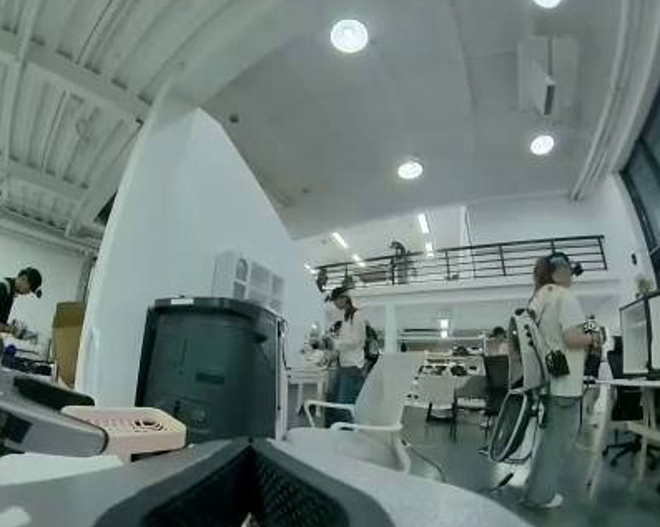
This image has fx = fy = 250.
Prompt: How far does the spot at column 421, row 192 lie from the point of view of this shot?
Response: About 620.6 cm.

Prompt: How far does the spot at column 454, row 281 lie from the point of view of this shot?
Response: About 543.6 cm.

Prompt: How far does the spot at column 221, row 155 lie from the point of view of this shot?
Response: About 286.9 cm.

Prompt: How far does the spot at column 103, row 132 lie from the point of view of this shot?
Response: About 161.4 cm.

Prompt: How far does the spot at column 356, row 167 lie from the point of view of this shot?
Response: About 580.2 cm.

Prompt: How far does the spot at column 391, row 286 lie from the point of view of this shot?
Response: About 589.1 cm.

